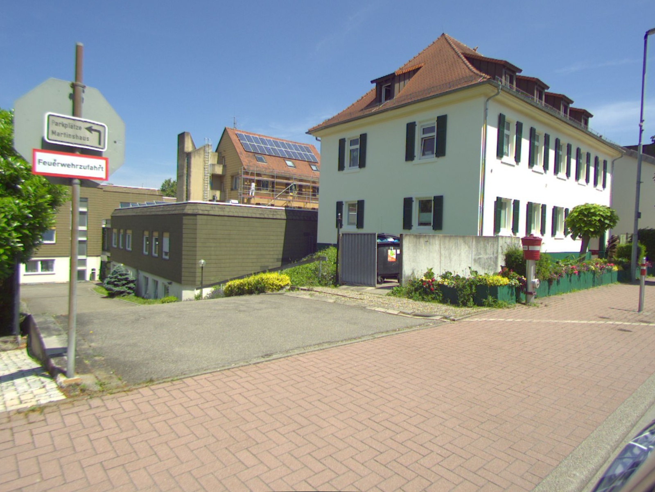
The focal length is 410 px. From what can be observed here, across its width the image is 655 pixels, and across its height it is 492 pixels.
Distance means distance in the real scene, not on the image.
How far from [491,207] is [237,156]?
33001 mm

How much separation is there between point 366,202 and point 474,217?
6.48m

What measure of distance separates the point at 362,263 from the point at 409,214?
949 cm

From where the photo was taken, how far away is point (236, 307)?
803 centimetres

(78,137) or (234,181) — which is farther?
(234,181)

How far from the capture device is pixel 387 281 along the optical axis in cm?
1233

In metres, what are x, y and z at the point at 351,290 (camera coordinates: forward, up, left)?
(10.74, -1.14, -0.62)

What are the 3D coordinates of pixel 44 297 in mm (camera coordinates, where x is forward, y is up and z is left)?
(29895, -3698, 21231)

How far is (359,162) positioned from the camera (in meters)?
23.0

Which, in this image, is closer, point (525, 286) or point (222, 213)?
point (525, 286)

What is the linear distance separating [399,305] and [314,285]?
13.3ft

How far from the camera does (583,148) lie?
25.5 meters

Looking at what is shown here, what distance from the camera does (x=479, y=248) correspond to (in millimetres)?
12984

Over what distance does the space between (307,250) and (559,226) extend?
1501 cm

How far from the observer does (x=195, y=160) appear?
150 ft

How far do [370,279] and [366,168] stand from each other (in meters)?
12.4

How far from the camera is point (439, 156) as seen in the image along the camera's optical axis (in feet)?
62.5

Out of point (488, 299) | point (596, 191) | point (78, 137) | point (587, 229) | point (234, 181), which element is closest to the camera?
point (78, 137)

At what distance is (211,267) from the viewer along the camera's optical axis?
23099mm

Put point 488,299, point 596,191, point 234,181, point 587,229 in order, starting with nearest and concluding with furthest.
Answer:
point 488,299 < point 587,229 < point 596,191 < point 234,181

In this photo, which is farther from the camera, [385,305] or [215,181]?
[215,181]

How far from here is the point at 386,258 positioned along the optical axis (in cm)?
1177

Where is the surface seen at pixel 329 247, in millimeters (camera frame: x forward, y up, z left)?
(15282, -46, -78)
